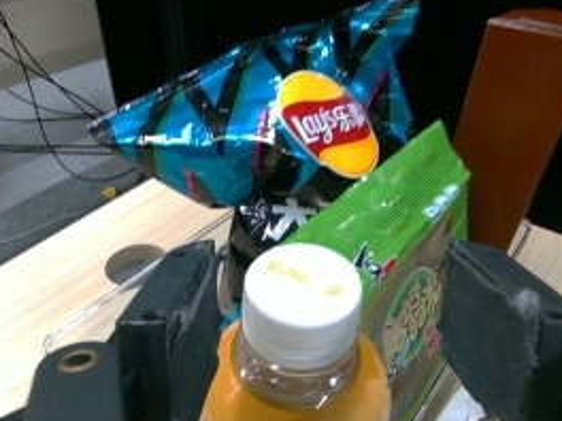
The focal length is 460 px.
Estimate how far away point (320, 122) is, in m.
0.20
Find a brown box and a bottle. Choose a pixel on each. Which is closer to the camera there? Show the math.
Brown box: pixel (539, 43), depth ≈ 20.8 cm
Bottle: pixel (299, 398), depth ≈ 12.0 cm
Comparison: 12.0 < 20.8
Closer to the camera: bottle
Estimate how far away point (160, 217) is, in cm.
41.7
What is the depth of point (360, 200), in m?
0.19
